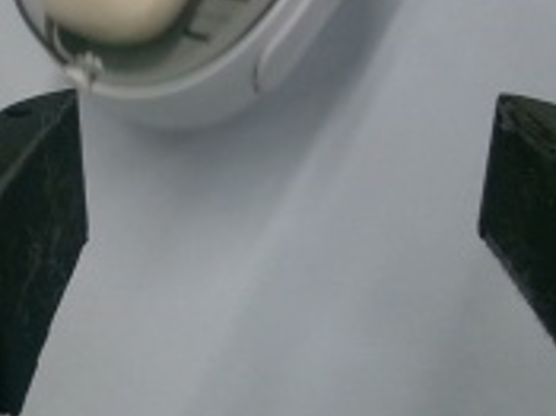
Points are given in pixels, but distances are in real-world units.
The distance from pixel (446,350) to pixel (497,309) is 2.1 centimeters.
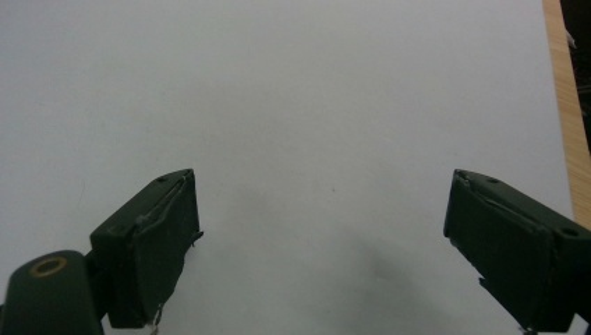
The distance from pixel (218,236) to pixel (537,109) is 20.9 centimeters.
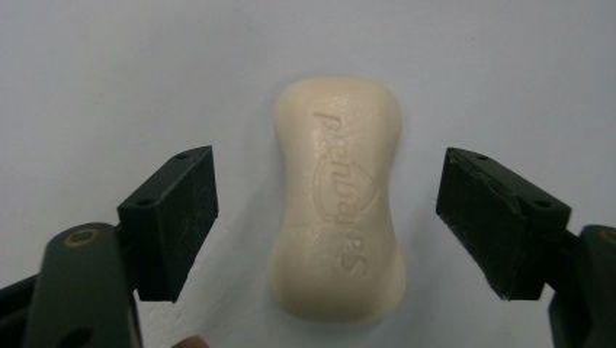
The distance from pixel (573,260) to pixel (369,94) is 7.6 centimeters.
